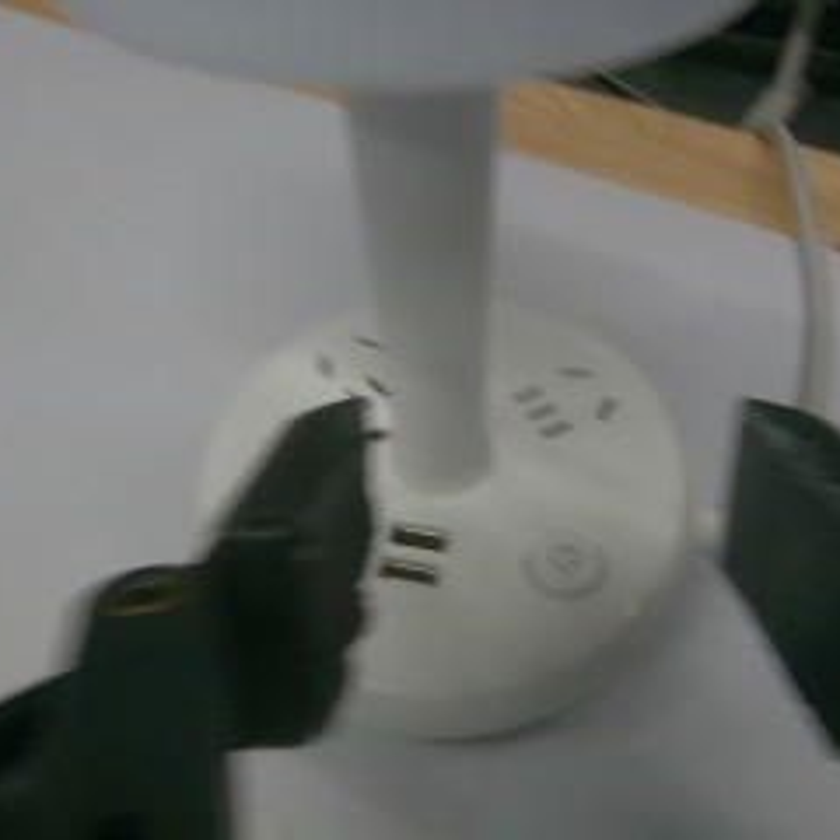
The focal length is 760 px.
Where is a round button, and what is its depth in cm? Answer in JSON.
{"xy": [565, 565], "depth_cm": 16.2}
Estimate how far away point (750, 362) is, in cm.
24.1
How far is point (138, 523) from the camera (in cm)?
20.3
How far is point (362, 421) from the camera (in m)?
0.097
